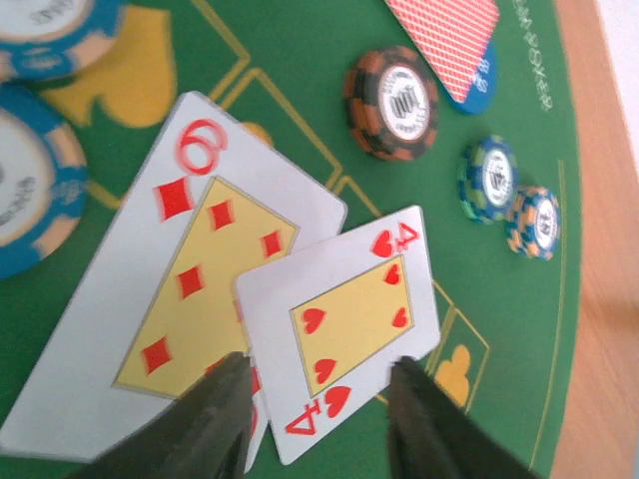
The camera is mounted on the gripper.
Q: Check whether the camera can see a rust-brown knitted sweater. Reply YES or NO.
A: NO
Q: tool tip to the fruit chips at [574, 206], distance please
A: I can't spot any fruit chips.
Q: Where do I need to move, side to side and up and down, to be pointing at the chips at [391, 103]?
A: That's 2.2 cm to the right and 5.6 cm up.
